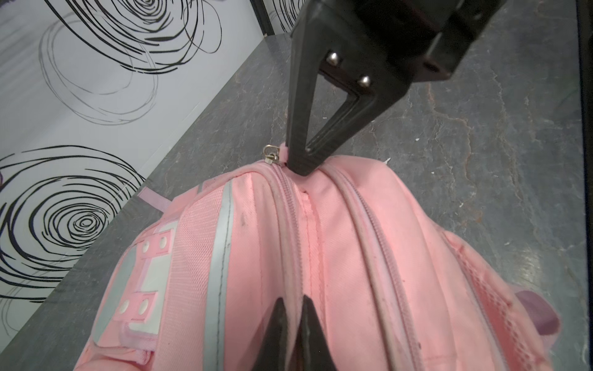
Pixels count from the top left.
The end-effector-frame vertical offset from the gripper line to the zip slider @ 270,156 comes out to 41 millimeters up.
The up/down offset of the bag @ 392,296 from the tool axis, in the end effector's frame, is 5 millimeters up.
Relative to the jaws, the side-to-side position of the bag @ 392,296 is 45 millimeters right.
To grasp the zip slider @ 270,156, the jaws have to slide left.
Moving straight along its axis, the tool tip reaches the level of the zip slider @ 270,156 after 80 millimeters.
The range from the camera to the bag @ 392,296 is 94 millimeters.
